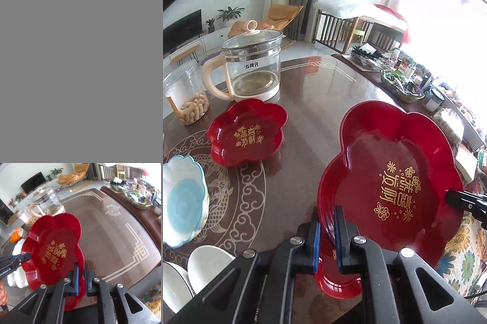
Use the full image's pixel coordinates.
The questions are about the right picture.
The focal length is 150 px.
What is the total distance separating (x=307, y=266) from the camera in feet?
0.20

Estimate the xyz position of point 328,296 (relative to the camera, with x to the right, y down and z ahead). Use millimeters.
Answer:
(4, 231, 189)

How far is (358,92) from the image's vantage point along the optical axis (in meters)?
0.47

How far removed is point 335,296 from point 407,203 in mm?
165

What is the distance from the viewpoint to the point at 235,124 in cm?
30.9

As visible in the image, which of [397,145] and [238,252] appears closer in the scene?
[397,145]

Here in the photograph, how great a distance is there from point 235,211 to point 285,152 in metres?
0.15

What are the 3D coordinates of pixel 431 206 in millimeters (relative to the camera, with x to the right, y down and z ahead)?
(131, 53, 150)

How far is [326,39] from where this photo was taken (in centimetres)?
174.6

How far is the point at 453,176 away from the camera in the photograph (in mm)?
141

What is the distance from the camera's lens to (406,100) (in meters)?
0.60

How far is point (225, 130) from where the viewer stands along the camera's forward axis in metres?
0.29

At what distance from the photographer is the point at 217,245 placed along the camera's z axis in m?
0.19

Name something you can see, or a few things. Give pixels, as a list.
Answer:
- blue-centred scalloped bowl (177,199)
- glass kettle (250,67)
- glass-topped table (305,130)

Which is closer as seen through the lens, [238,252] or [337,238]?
[337,238]

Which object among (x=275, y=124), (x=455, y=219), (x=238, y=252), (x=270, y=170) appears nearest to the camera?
(x=455, y=219)

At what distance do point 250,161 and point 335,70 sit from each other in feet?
1.53

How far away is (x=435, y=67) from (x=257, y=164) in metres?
3.08
